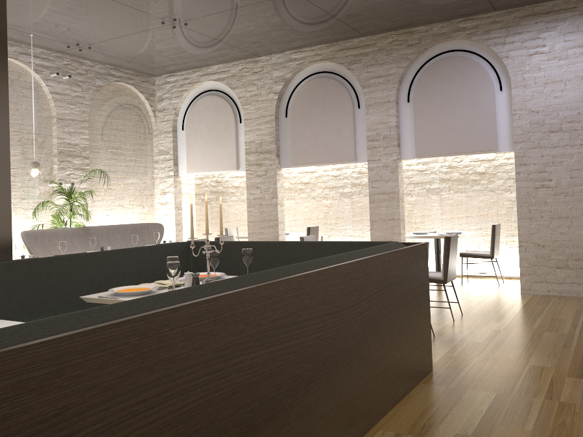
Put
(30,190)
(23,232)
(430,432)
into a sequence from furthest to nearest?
1. (30,190)
2. (23,232)
3. (430,432)

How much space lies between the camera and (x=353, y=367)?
10.4ft

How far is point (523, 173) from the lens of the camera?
25.4ft

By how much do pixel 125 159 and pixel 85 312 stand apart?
28.4ft

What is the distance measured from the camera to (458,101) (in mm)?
8197

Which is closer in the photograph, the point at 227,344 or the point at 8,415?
the point at 8,415

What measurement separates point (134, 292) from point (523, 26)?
6.50 metres

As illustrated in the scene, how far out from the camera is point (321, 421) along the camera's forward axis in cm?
283

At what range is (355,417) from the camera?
10.5ft

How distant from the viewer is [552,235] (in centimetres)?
761

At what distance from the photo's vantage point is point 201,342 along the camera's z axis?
2039 millimetres

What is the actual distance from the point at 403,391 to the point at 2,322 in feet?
8.12

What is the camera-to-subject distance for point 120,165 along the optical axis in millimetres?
9967

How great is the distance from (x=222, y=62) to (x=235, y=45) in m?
1.08

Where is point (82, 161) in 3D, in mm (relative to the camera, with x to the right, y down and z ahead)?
(-3391, -931, 9245)

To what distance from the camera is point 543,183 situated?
763 centimetres

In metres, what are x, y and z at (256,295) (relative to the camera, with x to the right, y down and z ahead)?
(-0.14, 0.31, 2.35)

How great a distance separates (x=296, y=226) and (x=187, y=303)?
30.3 ft

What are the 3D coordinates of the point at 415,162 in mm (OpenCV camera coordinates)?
(2151, -976, 9982)

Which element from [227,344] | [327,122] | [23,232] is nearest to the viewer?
[227,344]

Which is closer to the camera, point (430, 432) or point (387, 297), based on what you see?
point (430, 432)

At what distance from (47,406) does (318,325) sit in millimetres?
1533

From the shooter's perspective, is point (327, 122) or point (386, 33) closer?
point (386, 33)
